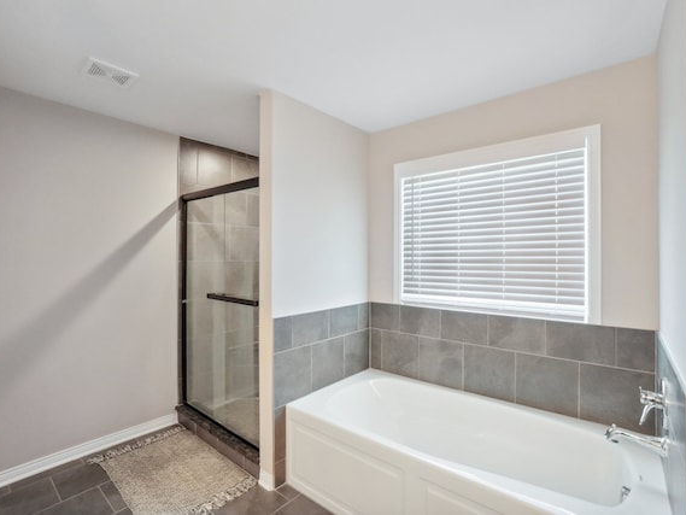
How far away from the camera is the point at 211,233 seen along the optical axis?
2.78 metres

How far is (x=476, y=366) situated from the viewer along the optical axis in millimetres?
2298

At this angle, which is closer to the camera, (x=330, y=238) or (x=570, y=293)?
(x=570, y=293)

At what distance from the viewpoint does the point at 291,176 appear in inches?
87.5

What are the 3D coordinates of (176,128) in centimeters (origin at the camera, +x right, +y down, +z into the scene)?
(-134, -104, 280)

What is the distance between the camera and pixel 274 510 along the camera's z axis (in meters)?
1.93

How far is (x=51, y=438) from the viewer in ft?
7.65

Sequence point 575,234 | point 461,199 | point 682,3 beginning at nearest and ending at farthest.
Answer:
1. point 682,3
2. point 575,234
3. point 461,199

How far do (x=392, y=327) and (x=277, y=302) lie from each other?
1.03m

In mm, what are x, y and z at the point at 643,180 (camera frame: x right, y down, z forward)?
(1554, -399, 1734)

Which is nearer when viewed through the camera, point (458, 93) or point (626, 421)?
point (626, 421)

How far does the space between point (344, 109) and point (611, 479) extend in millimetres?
2598

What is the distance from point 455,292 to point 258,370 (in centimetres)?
146

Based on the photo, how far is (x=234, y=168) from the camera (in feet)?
11.0

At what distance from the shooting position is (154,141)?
284 cm

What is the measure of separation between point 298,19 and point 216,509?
253cm

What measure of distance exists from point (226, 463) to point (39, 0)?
2.65 m

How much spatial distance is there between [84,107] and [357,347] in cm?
262

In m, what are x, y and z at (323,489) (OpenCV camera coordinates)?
(-0.11, 1.32, 1.96)

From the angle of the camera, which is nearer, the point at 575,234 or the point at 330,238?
the point at 575,234

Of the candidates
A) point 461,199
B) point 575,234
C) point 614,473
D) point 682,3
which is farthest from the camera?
point 461,199

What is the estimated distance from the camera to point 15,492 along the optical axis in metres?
2.08

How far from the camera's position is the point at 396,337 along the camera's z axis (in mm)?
2716
